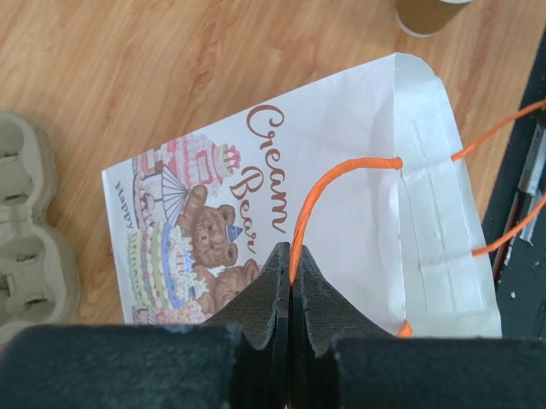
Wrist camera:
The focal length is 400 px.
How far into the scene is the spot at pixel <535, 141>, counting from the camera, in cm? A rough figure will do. Close to 46cm.
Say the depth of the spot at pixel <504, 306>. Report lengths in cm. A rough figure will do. 43cm, roughly.
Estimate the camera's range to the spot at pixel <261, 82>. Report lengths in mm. 462mm or so.
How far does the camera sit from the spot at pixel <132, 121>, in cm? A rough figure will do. The spot at pixel <132, 121> sits about 45cm away.
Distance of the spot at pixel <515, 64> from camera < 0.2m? No
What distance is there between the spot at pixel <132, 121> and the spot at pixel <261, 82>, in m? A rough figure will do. Around 0.15m.
